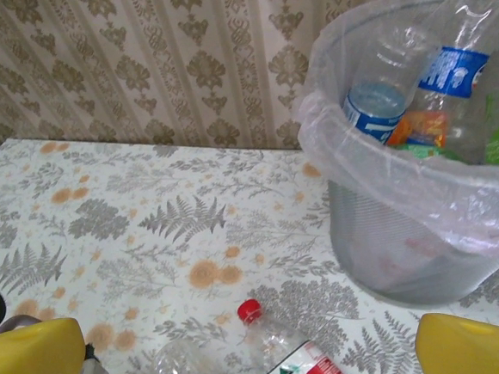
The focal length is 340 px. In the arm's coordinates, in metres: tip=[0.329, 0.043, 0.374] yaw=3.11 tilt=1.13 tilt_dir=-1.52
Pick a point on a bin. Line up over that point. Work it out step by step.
Bin: at (415, 248)
Spot straight below the gripper: below the image
Gap right in the image ≈ 0.126 m
Gap up in the image ≈ 0.132 m
Image right, in the arm's axes = (cos(yaw), sin(yaw)) = (cos(3.11), sin(3.11)) = (-1.000, 0.032)
Image up, in the arm's axes = (-sin(yaw), cos(yaw)) = (-0.032, -1.000)
Move = gap right × image right + gap up × image up = 0.126 × (-1.000, 0.032) + 0.132 × (-0.032, -1.000) = (-0.130, -0.128) m
Goal = tip + move = (0.329, 0.043) + (-0.130, -0.128) = (0.199, -0.085) m
Length of the move = √((-0.130)² + (-0.128)²) = 0.182 m
Already lined up (within 0.02 m)? 0.182 ≥ 0.02, so no
